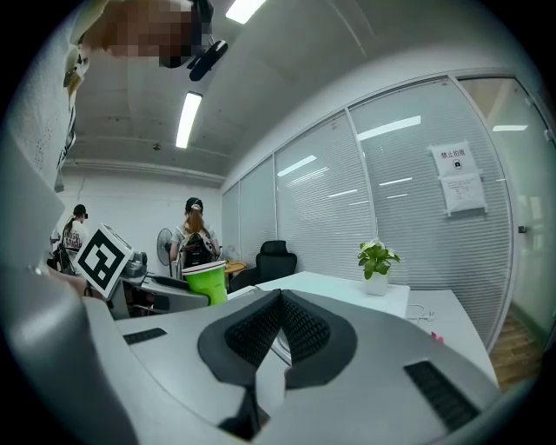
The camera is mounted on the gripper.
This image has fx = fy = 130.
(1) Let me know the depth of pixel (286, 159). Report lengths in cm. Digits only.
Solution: 163.7
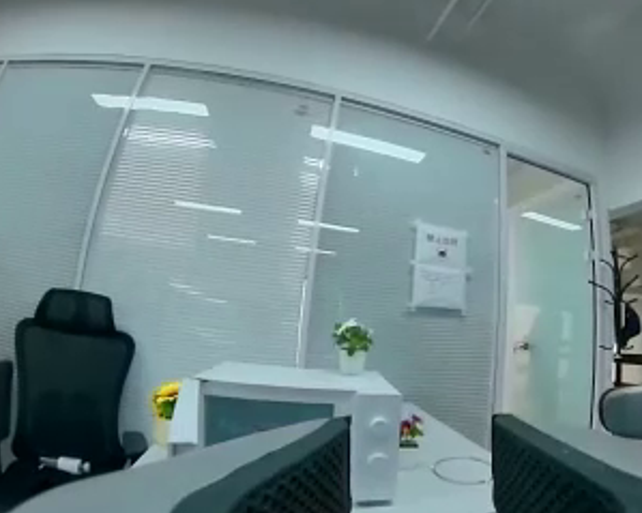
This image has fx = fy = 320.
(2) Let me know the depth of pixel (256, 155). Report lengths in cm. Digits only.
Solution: 173.0
